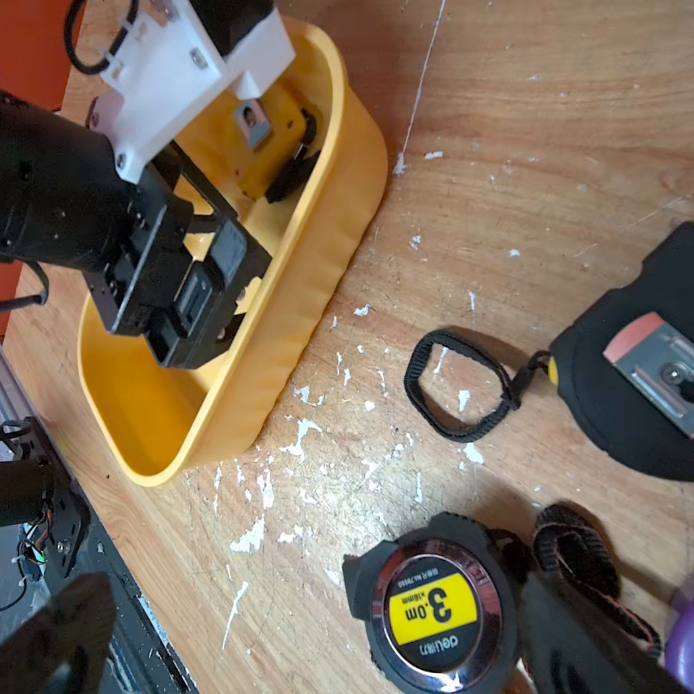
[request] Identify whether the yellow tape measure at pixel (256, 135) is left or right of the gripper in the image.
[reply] Left
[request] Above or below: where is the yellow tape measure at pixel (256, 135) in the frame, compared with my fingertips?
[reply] Above
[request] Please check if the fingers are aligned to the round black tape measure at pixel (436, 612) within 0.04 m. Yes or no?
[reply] No
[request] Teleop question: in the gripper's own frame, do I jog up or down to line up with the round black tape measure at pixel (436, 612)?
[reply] Down
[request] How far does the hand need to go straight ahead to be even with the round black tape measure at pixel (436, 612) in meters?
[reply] Approximately 0.039 m
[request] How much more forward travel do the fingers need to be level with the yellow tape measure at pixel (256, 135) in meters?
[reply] Approximately 0.190 m
